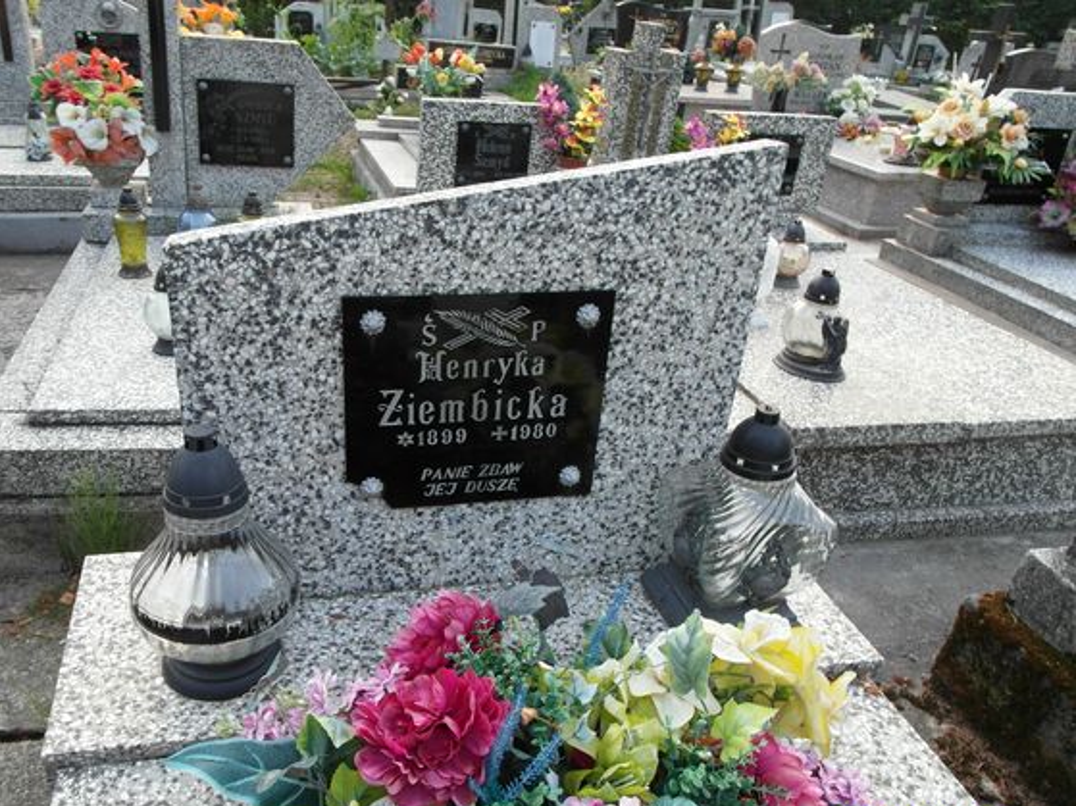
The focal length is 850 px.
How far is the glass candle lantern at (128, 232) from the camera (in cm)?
285.5
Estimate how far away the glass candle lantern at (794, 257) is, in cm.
310.1
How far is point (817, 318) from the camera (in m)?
2.122
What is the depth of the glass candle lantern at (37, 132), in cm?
398.8
